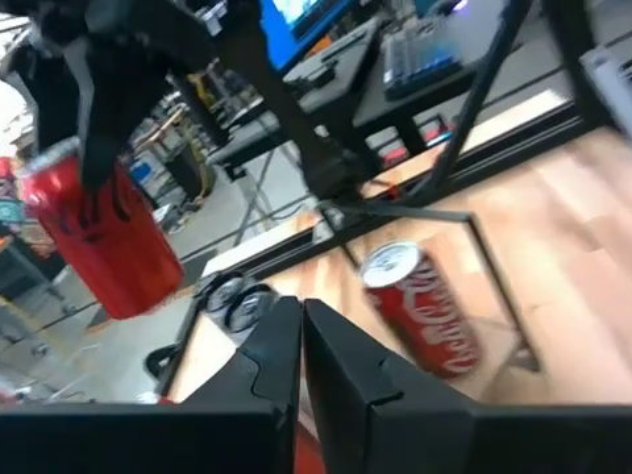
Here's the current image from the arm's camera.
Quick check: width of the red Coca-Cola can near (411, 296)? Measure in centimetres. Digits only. 5.3
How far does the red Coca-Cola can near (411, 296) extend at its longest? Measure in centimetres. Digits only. 12.8
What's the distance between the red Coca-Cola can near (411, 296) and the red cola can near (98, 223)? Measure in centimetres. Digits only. 23.2
